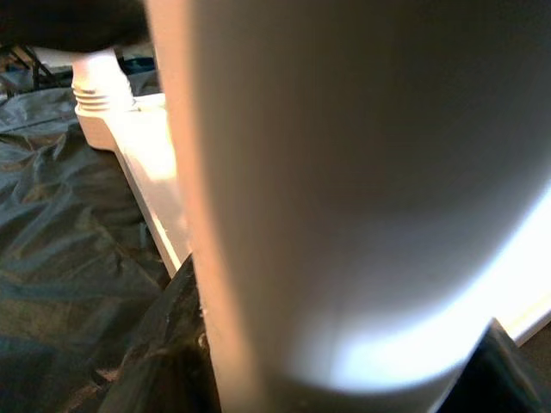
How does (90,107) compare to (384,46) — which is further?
(90,107)

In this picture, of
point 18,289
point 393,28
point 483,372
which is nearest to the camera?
point 393,28

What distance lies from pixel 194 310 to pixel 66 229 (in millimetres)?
215

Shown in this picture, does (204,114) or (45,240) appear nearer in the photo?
(204,114)

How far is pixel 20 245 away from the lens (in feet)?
0.729

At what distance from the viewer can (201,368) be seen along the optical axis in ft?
0.203

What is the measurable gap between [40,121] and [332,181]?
444 mm

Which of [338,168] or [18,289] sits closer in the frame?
[338,168]

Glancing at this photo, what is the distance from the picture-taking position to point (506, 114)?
4.5cm

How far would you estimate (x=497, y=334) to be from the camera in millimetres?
64

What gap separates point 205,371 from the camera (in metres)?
0.063

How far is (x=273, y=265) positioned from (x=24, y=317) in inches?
7.20

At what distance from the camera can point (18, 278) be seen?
0.199 metres

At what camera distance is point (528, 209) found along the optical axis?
0.170 ft

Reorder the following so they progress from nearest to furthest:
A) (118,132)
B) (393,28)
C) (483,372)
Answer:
(393,28) → (483,372) → (118,132)

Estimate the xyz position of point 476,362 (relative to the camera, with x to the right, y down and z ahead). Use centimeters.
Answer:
(3.7, 3.0, 6.3)

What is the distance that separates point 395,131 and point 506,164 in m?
0.017

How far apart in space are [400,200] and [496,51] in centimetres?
2.1

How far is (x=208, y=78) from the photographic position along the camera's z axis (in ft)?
0.153

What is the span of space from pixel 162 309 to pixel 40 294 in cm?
16.9

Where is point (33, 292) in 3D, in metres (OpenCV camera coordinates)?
(-0.133, 0.051, 0.191)

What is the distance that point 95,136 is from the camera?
0.342m

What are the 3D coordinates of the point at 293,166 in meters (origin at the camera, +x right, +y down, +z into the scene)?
(0.002, -0.005, 0.048)
